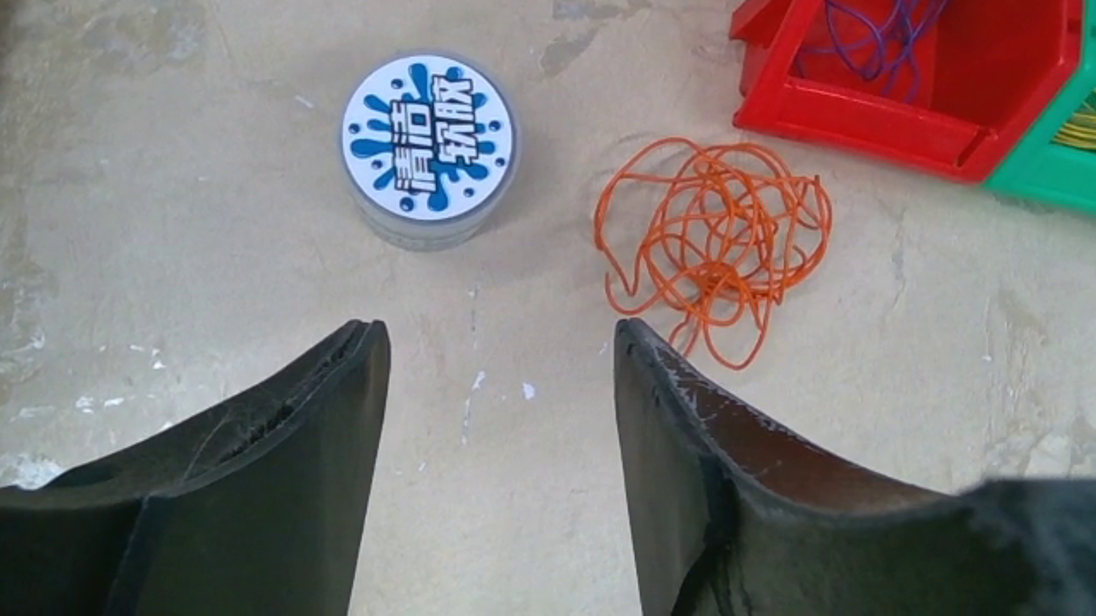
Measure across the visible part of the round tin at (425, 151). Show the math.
Physical size ≈ 5.9 cm
Edge pixels: (350, 177), (512, 123)
Apparent size = √((512 - 350)² + (177 - 123)²) = 171 px
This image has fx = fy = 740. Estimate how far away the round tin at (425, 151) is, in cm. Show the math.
Depth = focal length × physical size / apparent size = 740 × 5.9 / 171 = 25.5 cm
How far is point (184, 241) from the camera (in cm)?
30.2
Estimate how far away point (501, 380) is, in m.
0.31
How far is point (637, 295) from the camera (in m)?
0.33
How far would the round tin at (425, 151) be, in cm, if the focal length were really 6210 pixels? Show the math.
Depth = focal length × physical size / apparent size = 6210 × 5.9 / 171 = 214.3 cm
